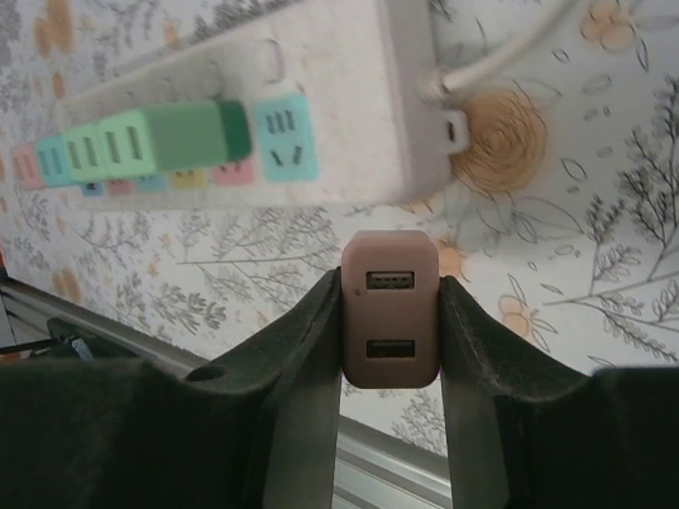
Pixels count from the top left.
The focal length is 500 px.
Hey, the gripper's getting a bit close to the socket — which way should it scoot sideways to back off?
Answer: right
Is the pink plug farther from the gripper's fingertips than 5.3 centimeters, taking the shortest straight path?
Answer: No
For the socket to reach the pink plug, which vertical direction in the image does it need to move?
Answer: down
